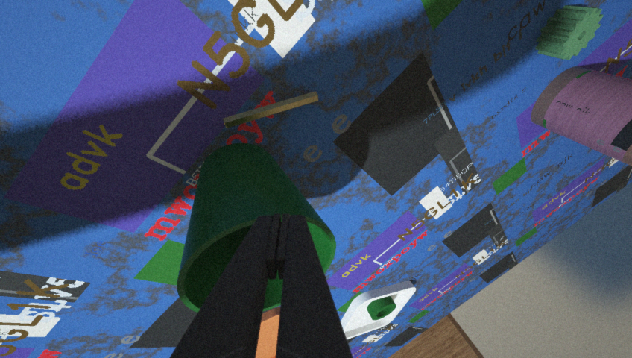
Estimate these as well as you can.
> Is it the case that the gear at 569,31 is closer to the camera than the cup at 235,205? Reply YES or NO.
NO
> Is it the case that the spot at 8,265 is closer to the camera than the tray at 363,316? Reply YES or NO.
YES
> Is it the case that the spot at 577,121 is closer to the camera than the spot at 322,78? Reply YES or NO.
NO
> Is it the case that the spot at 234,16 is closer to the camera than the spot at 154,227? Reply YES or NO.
YES
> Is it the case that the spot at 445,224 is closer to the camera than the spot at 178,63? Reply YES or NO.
NO
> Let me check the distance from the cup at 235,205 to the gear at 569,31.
30.4 cm
